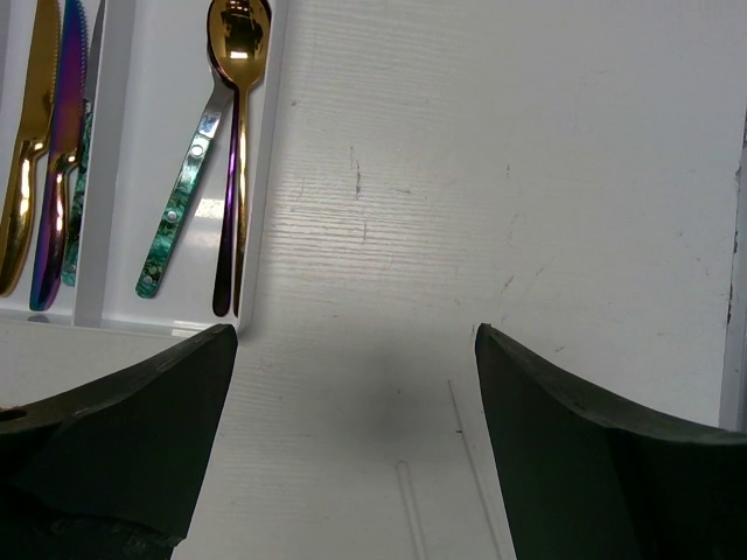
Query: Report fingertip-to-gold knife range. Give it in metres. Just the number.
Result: 0.288
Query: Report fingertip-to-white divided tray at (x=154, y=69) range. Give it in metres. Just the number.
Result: 0.267
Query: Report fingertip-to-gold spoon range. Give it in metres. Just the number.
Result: 0.239
